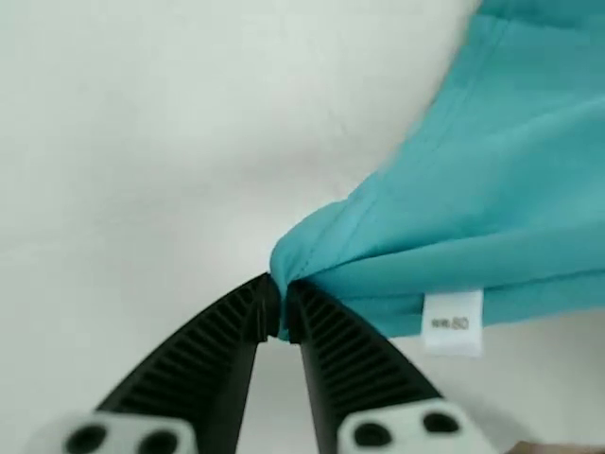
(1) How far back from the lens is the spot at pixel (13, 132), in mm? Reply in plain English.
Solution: The camera is separated from the spot at pixel (13, 132) by 377 mm.
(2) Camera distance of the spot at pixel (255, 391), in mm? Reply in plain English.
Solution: From where the picture was taken, the spot at pixel (255, 391) is about 323 mm away.
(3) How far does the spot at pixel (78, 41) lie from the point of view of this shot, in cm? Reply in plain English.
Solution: The spot at pixel (78, 41) is at a depth of 34.9 cm.
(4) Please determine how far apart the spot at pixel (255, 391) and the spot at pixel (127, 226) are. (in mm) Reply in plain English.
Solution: The distance separating the spot at pixel (255, 391) and the spot at pixel (127, 226) is roughly 166 mm.
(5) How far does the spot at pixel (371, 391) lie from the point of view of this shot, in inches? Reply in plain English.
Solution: Measured from the camera, the spot at pixel (371, 391) is 3.3 in away.
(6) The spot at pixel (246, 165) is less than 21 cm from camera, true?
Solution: Nope.
